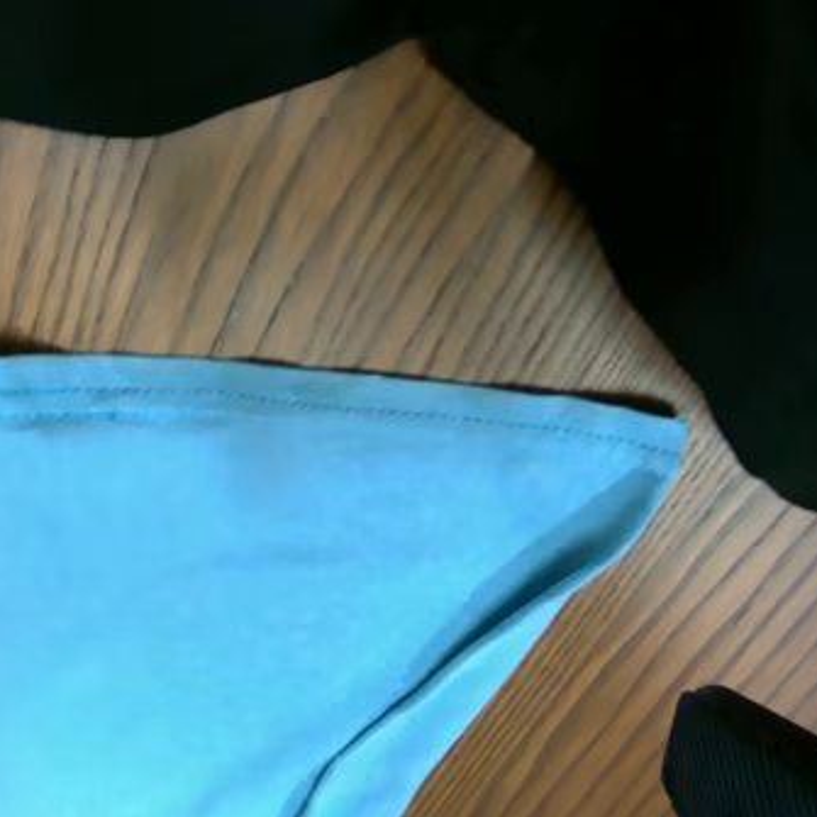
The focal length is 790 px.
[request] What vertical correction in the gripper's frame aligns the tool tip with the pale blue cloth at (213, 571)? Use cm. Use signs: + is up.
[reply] -6.0
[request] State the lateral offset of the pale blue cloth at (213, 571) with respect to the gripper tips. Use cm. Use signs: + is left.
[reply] 2.6
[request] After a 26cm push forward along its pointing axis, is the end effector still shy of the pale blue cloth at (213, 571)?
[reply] No
